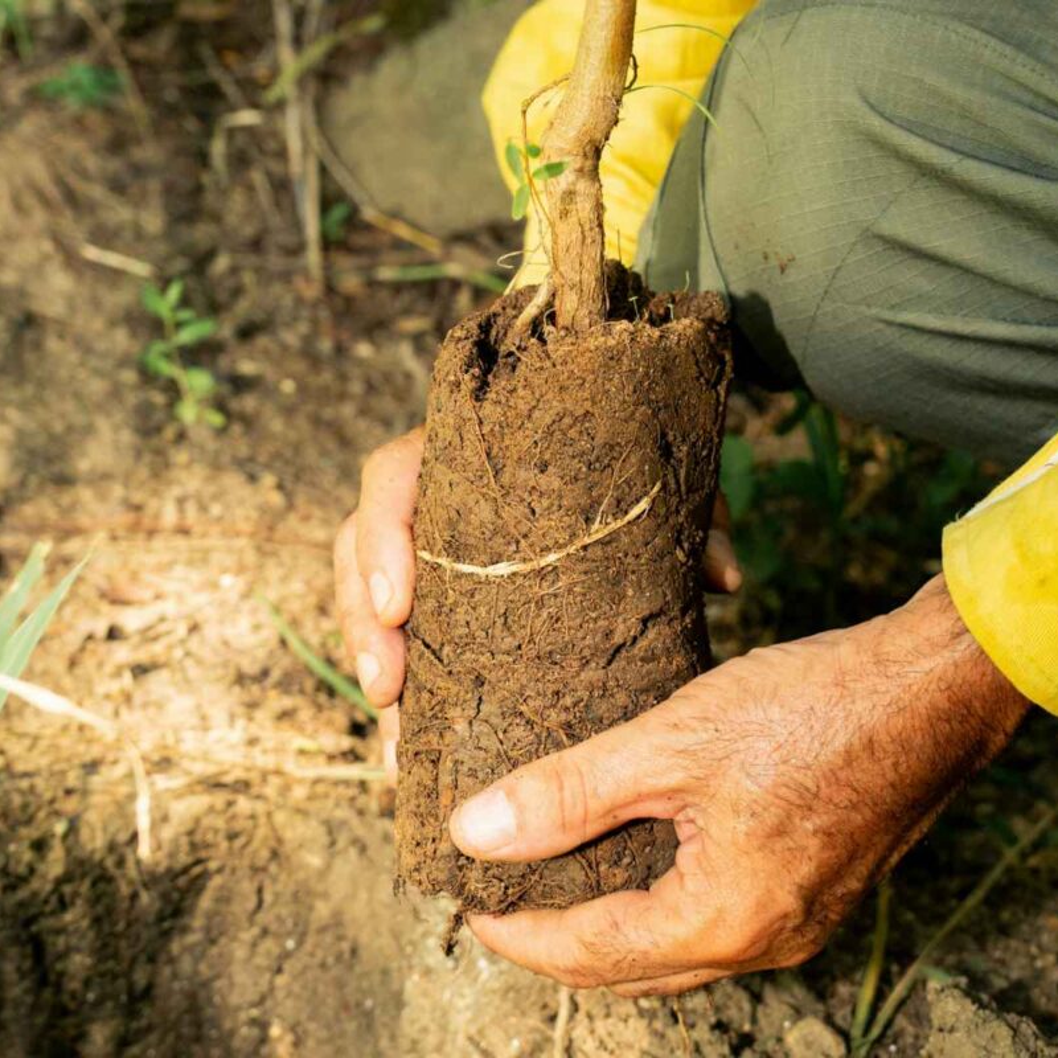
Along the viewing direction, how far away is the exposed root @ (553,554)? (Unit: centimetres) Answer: From where the picture was taken, the exposed root @ (553,554) is about 63.6 centimetres away.
